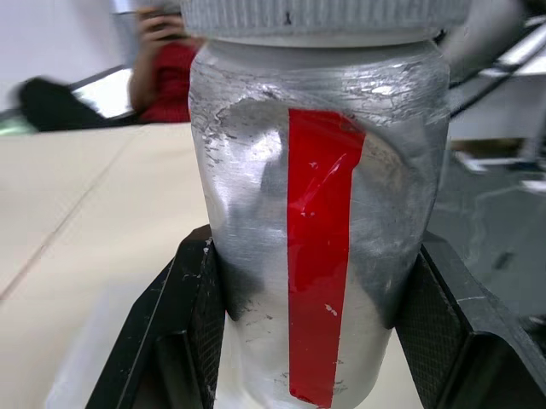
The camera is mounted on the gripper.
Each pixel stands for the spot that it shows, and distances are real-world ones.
Give me the direct distance from the spot at pixel x=347, y=262 to the spot at pixel x=165, y=346. Answer in a sentence. -> The distance separating the spot at pixel x=347, y=262 and the spot at pixel x=165, y=346 is roughly 1.4 inches.
Given the spot at pixel x=51, y=236 and the spot at pixel x=304, y=157, return the one closer to the camera. Answer in a sentence. -> Of the spot at pixel x=51, y=236 and the spot at pixel x=304, y=157, the one in front from the camera's view is the spot at pixel x=304, y=157.
Which is closer to the camera if you compare the spot at pixel x=347, y=262 and the spot at pixel x=246, y=379? Answer in a sentence. -> Looking at the spot at pixel x=347, y=262 and the spot at pixel x=246, y=379, the camera sits closer to the spot at pixel x=347, y=262.
